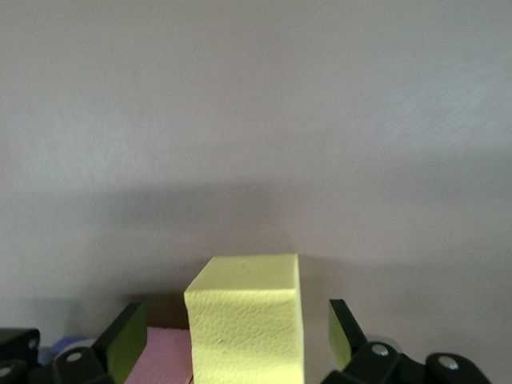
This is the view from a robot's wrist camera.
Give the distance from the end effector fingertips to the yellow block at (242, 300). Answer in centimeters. 1.2
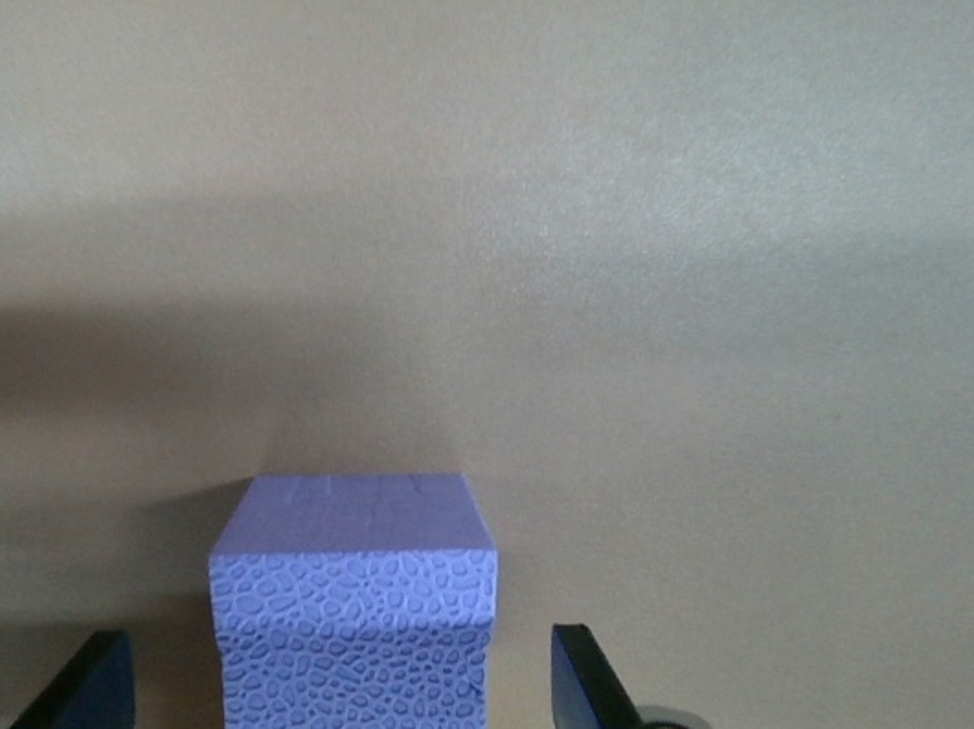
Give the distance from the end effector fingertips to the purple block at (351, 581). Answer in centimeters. 2.7
